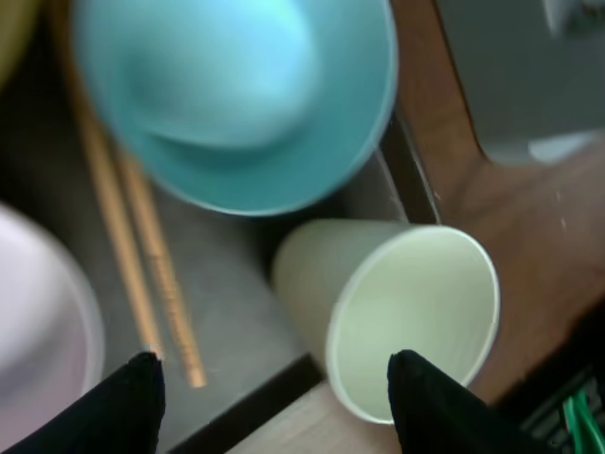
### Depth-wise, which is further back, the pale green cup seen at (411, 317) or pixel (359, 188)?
Pixel (359, 188).

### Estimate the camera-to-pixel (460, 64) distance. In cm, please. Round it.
24cm.

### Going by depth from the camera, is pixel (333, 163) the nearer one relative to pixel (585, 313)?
Yes.

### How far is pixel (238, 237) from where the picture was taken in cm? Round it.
21cm.

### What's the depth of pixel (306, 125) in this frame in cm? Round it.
20cm.

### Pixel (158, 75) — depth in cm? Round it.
18cm.

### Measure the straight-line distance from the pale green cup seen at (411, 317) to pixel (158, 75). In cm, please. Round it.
16cm.

